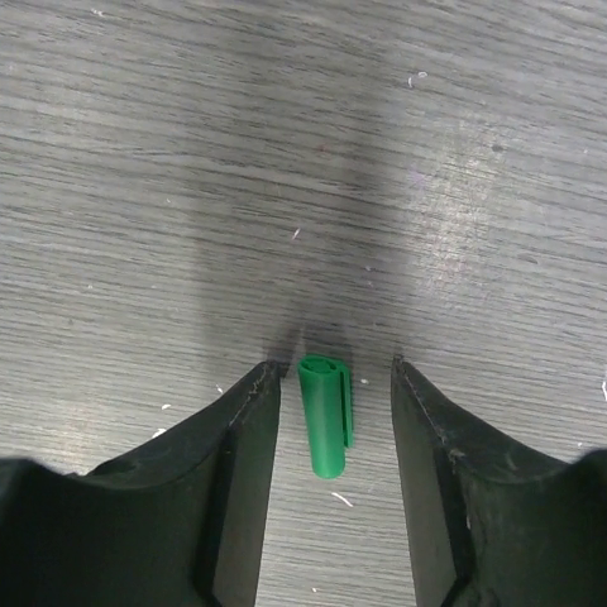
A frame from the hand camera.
A grasp on the green pen cap at pixel (323, 415) requires a jaw opening of about 0.6 inches.
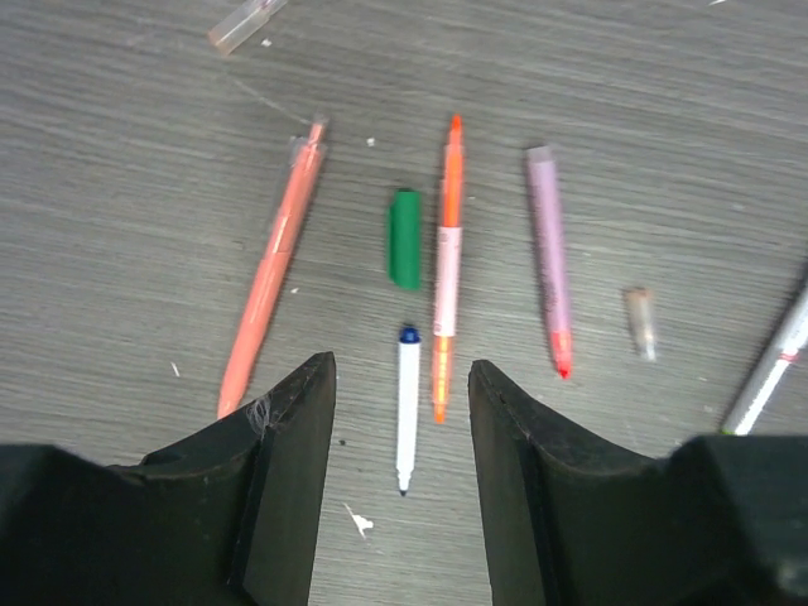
A grasp on the green cap at pixel (404, 239) requires a jaw opening of about 0.6 inches.
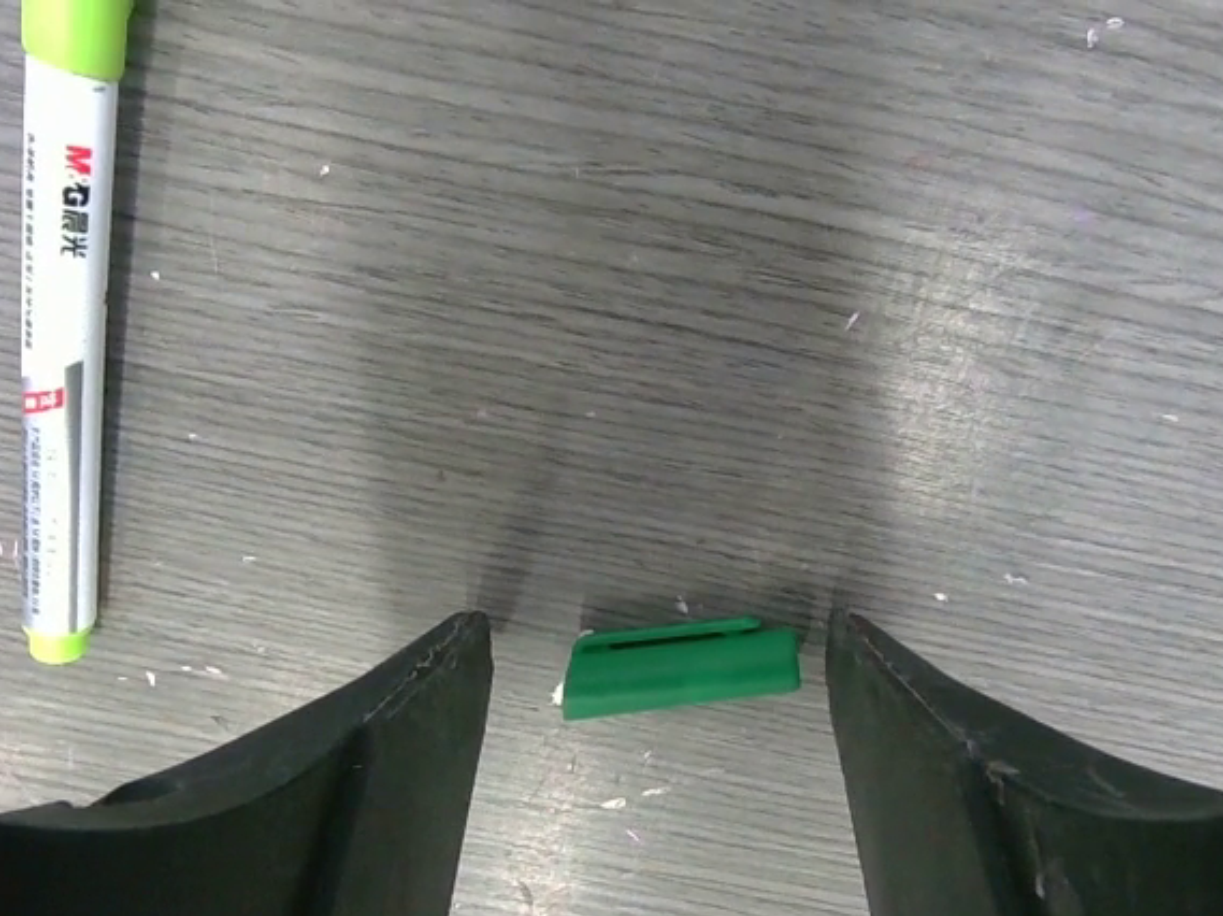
A grasp on the small green pen cap at pixel (680, 669) requires a jaw opening of about 0.6 inches.
